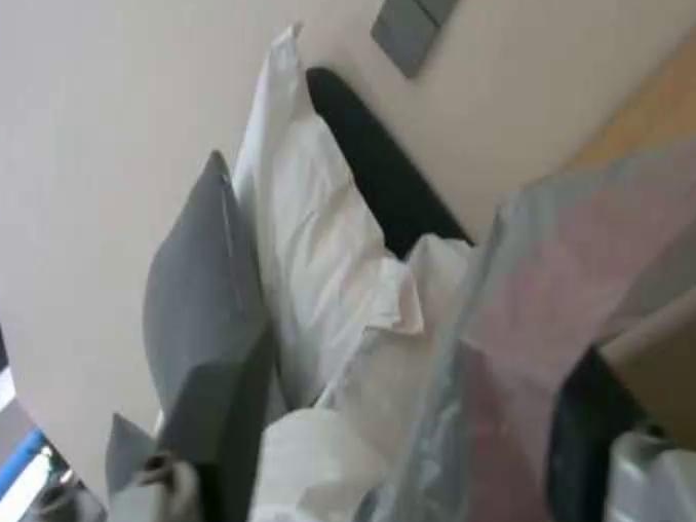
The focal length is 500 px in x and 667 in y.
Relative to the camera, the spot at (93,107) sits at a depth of 137.6cm.
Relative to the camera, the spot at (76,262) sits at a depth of 194.0cm.
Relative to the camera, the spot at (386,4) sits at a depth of 79.0cm.
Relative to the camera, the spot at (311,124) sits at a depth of 84.6cm.
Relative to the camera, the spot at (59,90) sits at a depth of 143.9cm.
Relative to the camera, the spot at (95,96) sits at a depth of 134.1cm.
